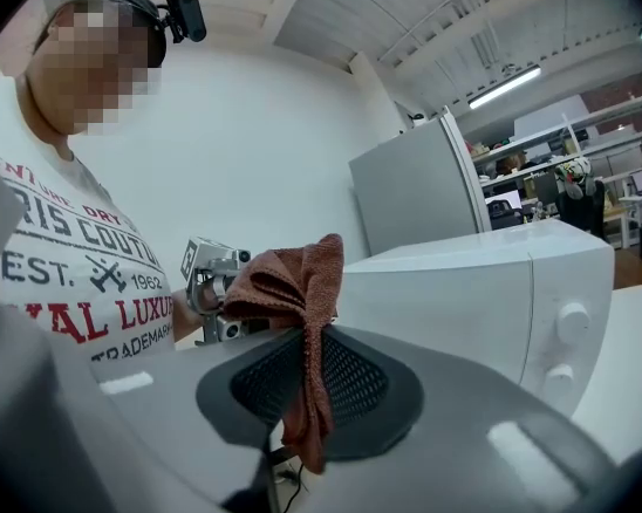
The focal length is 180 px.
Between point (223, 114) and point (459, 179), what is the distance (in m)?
1.143

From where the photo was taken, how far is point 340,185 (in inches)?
39.96

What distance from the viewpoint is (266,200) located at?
0.766 meters

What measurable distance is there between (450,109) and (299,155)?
3337mm

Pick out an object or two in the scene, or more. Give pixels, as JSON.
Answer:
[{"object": "cloth", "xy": [296, 284]}]

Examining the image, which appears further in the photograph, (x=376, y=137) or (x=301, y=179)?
(x=376, y=137)

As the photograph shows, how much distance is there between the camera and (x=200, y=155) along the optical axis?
24.27 inches

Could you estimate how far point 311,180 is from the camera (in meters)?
0.906

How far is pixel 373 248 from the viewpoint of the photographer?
90.3cm

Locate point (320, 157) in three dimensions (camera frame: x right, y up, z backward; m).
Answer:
(-0.002, 0.588, -0.955)

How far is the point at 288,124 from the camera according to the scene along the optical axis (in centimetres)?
86.2

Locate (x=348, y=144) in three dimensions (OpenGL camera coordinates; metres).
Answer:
(0.199, 0.789, -1.101)

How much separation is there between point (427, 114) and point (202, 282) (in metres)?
3.796

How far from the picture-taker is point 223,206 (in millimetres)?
665

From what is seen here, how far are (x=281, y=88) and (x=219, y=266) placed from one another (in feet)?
4.225

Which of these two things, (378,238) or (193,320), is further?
(378,238)

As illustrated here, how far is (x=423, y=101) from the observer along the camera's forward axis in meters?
1.930

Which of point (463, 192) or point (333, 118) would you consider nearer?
point (463, 192)
